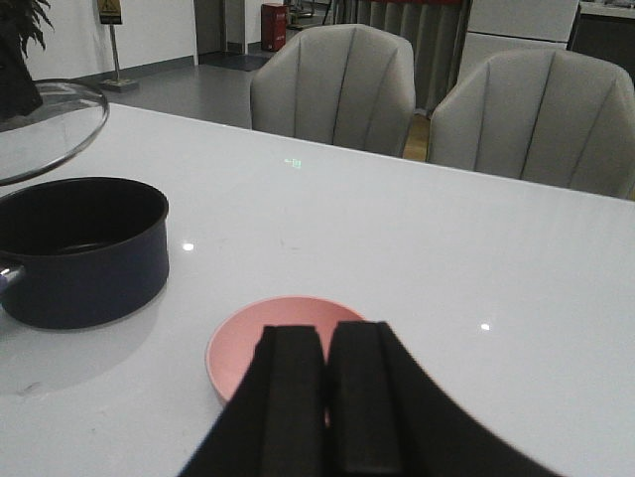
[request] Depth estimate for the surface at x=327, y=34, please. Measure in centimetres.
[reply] 140.3
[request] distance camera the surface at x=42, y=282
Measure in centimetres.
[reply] 42.2
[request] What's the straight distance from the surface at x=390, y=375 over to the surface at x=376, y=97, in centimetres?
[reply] 132.2
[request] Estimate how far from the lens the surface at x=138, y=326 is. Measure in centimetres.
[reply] 46.6
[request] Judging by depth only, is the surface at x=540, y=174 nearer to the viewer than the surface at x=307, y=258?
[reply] No
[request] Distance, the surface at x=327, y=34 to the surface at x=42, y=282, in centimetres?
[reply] 118.1
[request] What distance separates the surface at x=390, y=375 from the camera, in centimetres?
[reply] 9.4
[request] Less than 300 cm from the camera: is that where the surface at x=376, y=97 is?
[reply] Yes
